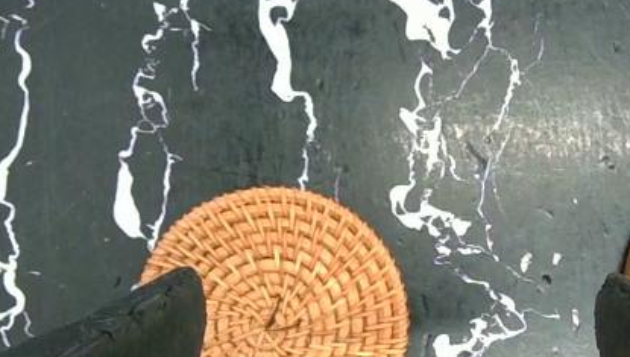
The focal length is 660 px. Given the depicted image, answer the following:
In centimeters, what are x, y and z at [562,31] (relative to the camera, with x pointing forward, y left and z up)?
(23.6, -9.2, 5.5)

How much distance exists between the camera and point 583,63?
23.5 centimetres

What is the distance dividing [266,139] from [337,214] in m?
0.04

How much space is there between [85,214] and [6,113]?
45 mm

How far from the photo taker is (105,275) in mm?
244

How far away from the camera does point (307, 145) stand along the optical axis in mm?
241

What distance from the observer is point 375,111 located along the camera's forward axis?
0.24m

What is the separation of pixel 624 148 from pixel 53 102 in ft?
0.68

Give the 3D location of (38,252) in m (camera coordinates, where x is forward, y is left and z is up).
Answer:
(0.246, 0.096, -0.027)

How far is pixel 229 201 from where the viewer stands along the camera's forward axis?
236mm

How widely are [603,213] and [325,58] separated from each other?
0.12 metres

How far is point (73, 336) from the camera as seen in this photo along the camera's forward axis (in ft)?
0.35

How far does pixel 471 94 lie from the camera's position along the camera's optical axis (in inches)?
9.34

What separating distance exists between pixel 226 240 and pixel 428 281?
2.89 inches

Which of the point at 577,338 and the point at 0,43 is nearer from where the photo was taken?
the point at 577,338

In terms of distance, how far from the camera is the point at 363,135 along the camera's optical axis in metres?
0.24

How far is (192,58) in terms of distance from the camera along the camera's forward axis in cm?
24.5

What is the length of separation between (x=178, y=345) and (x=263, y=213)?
0.10 meters

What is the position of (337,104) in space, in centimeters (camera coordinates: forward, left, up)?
(24.1, -0.9, 2.7)
